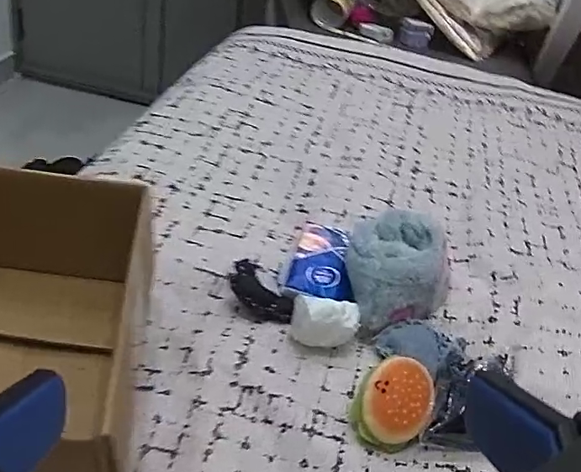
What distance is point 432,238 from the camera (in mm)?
470

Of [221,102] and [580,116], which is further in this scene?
[580,116]

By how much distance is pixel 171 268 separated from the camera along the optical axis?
501 millimetres

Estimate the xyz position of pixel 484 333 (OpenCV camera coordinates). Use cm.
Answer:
(15.0, 7.5, 46.3)

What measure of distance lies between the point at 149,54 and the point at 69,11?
0.279 meters

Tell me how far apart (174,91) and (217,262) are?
0.308 metres

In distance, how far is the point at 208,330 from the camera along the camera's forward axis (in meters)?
0.456

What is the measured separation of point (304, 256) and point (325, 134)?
0.801ft

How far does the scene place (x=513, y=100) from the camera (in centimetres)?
83.6

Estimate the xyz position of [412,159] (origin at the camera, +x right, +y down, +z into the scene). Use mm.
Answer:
(136, -85, 690)

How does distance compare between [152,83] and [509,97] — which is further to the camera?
[152,83]

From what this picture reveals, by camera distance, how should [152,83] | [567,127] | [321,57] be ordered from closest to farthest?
[567,127] → [321,57] → [152,83]

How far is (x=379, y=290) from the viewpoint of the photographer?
1.487 ft

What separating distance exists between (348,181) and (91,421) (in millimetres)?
355

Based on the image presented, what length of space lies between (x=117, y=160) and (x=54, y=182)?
198 mm

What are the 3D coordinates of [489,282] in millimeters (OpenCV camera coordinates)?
(169, 40, 513)

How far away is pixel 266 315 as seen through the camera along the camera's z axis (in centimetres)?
47.6

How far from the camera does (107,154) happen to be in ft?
1.997

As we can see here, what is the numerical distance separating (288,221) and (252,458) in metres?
0.247

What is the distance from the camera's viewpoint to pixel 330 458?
0.382 m

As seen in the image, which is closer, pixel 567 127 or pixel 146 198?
pixel 146 198

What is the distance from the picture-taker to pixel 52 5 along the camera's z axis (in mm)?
1622

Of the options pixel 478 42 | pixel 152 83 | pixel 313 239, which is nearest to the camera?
pixel 313 239
